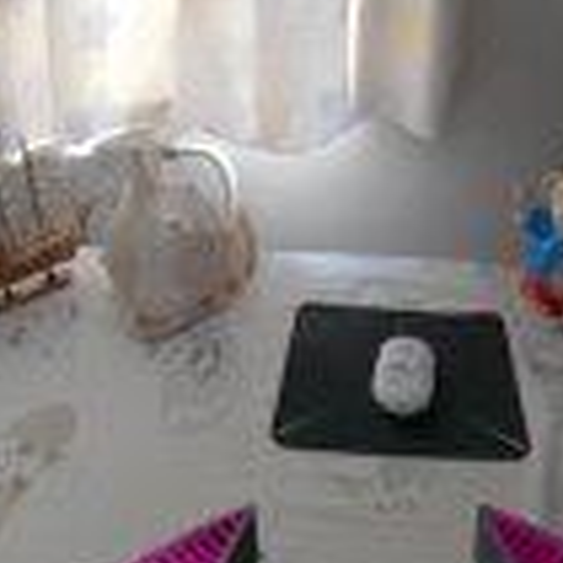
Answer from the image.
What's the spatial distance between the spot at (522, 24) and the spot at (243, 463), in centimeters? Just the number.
75.9
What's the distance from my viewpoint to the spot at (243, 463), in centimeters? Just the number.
39.8
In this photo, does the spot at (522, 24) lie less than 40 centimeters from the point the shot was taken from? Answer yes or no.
No.
